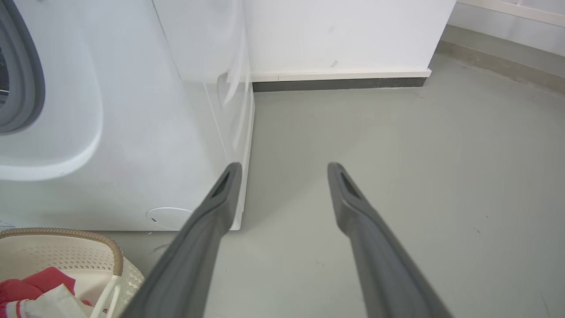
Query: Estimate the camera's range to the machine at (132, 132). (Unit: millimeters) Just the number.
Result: 251
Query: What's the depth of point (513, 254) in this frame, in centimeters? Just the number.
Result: 43.6
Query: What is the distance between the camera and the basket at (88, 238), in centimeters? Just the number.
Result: 34.5
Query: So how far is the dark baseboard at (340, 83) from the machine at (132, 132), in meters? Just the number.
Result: 0.780
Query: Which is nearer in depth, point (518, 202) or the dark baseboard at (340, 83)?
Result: point (518, 202)
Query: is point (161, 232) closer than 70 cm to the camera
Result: yes
